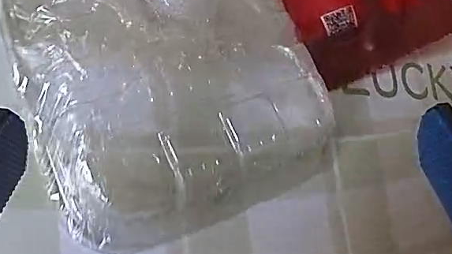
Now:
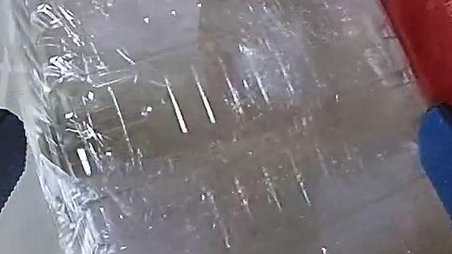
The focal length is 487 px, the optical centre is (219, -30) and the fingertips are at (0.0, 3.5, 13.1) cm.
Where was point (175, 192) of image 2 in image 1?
[113, 62]
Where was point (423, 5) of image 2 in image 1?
out of view
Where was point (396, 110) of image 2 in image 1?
[271, 24]
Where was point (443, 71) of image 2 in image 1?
[306, 2]
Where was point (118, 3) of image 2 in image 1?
out of view
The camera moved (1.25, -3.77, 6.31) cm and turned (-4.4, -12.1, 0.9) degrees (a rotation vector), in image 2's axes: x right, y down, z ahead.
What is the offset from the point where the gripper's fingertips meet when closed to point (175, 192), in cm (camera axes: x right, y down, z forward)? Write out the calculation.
Same point in image 1: (113, 62)
Lens distortion: too large to triangulate
Estimated depth ≈ 12.1 cm
Right of the camera ≈ -1.2 cm
Down from the camera ≈ 6.0 cm
From the fingertips = (right, down, depth) − fingertips = (-1.2, 6.0, 12.1) − (0.0, 3.5, 13.1) = (-1.2, 2.5, -1.0) cm
Between the fingers? no
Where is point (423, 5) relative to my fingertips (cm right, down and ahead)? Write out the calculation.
Same point in image 1: out of view, so can't triangulate
Estimated depth ≈ 14.7 cm
Right of the camera ≈ 6.6 cm
Down from the camera ≈ 1.2 cm
From the fingertips = (right, down, depth) − fingertips = (6.6, 1.2, 14.7) − (0.0, 3.5, 13.1) = (6.6, -2.3, 1.6) cm
Between the fingers? no
